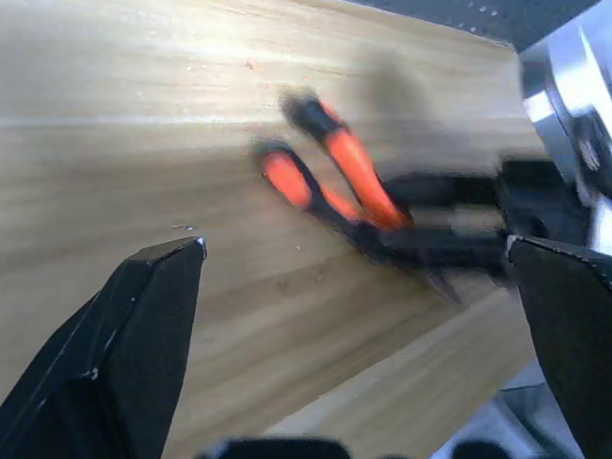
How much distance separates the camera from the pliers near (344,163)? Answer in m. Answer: 0.246 metres
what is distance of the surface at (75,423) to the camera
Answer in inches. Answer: 2.5 inches
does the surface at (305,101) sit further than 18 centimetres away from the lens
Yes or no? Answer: yes
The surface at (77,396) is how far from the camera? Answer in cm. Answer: 6.2 centimetres
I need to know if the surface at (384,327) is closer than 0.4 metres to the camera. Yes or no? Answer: yes
